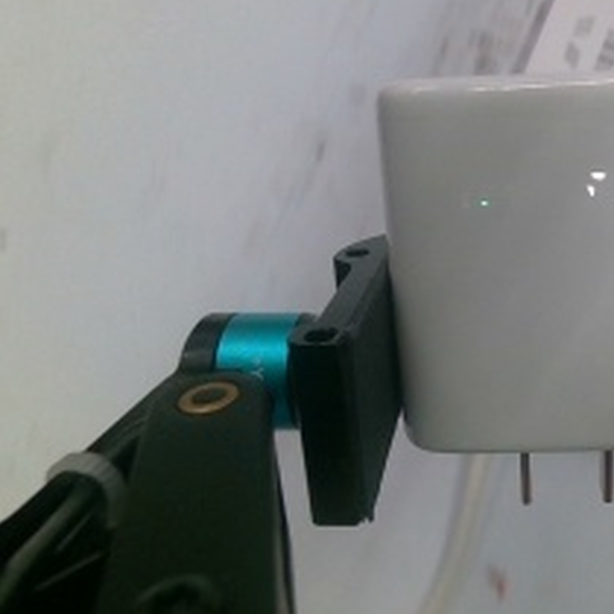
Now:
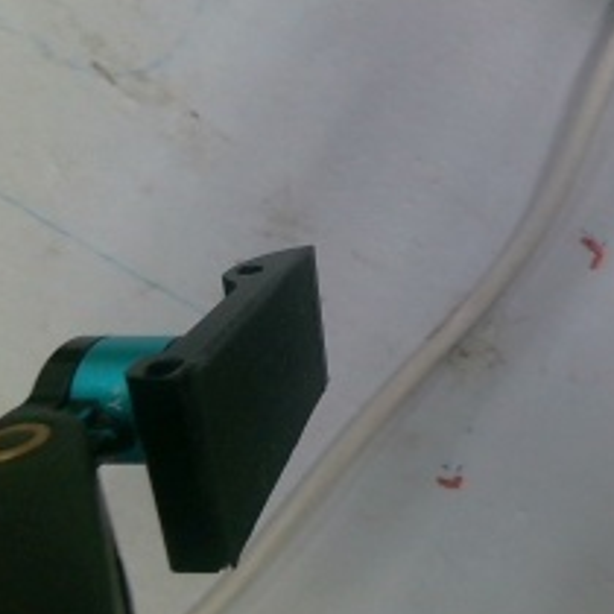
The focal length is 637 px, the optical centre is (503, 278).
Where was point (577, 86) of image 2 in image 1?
[453, 474]
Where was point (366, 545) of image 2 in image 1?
out of view
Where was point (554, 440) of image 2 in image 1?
out of view
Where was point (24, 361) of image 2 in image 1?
out of view
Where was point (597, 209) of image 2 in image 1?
[484, 564]
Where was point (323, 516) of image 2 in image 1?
out of view
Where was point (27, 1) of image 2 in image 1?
[25, 477]
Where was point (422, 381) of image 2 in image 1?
out of view
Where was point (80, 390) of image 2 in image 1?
on the gripper
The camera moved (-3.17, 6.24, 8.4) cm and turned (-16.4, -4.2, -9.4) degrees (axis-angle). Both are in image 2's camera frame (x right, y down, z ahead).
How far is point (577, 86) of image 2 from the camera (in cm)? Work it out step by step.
In image 1: (453, 474)
Lens distortion: small
Without the rotation = (453, 474) rotated by (16.4, 4.2, 9.4) degrees = (486, 280)
Parallax in y = 280 - 86 = 194 px
Pixels from centre = 280 - 278 = 2 px
Depth = (focal length * move down - pixels from centre * move ahead) / parallax = (637 * 6.24 - 2 * 8.4) / 194 = (3974.88 - 16.8) / 194 = 3958.08 / 194 = 20.4 cm
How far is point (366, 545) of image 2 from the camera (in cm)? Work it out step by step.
In image 1: out of view, so can't triangulate
Estimated depth ≈ 23.2 cm
